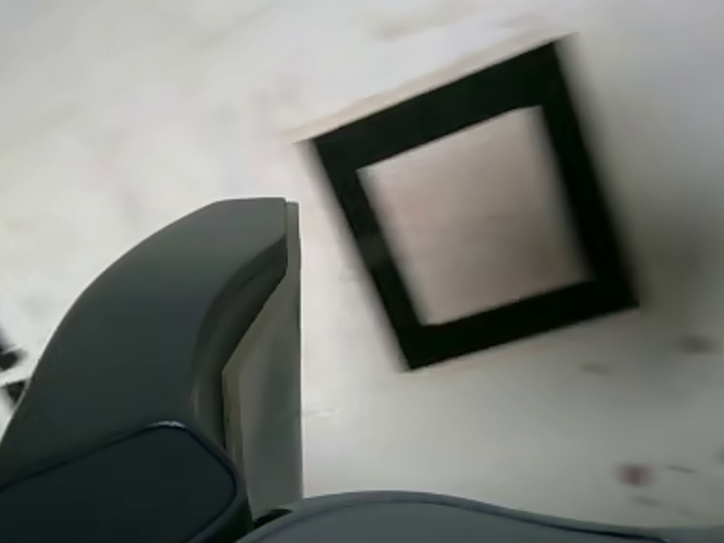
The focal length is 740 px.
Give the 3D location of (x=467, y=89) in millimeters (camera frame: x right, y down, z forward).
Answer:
(36, -63, 261)

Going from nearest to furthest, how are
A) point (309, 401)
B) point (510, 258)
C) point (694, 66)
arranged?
point (694, 66)
point (510, 258)
point (309, 401)

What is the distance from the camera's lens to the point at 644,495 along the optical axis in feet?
1.048

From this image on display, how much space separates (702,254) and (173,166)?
19.7cm

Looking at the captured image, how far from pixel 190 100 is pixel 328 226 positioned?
0.232ft

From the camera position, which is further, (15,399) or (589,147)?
(15,399)

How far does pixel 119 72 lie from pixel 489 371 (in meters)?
0.187

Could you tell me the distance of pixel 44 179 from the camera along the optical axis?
293 mm

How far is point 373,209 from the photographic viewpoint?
28.2 centimetres

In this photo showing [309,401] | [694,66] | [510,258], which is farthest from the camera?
[309,401]

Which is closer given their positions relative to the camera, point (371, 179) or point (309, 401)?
point (371, 179)

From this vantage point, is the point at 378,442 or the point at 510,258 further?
the point at 378,442

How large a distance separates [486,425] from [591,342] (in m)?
0.056

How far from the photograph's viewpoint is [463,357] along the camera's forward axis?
30.4 centimetres

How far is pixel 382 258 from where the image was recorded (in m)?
0.290

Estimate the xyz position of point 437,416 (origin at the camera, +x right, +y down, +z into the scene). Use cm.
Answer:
(3.1, 6.2, 31.7)

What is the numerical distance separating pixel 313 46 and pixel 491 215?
0.089 metres

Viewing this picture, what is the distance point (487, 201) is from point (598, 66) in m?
0.057

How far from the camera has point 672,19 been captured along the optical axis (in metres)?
0.246

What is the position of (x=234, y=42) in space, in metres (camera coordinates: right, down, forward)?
(-0.046, -0.082, 0.262)

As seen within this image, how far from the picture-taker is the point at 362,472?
334 millimetres

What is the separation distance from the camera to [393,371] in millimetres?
310

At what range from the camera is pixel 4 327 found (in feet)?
1.067
